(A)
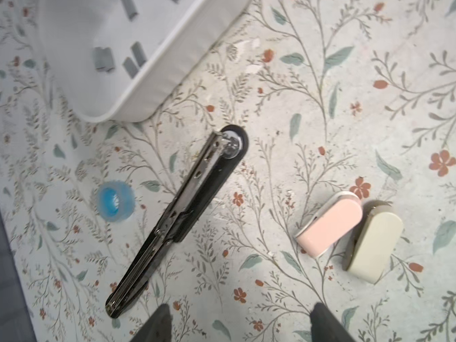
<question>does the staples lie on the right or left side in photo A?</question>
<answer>Left.</answer>
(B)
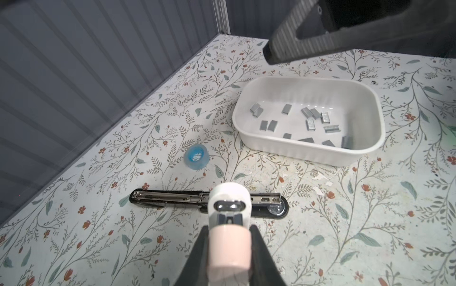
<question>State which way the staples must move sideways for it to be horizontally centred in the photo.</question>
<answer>Left.</answer>
